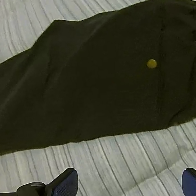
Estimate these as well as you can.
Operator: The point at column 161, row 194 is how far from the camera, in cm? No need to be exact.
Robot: 30 centimeters
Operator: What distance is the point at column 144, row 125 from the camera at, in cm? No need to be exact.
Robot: 35 centimeters
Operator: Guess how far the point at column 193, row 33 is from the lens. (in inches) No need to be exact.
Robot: 16 inches
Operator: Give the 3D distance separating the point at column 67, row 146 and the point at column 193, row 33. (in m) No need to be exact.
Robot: 0.29 meters
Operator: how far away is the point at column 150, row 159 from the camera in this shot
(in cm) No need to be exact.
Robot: 33 centimeters
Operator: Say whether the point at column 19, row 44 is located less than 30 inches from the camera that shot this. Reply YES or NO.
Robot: YES
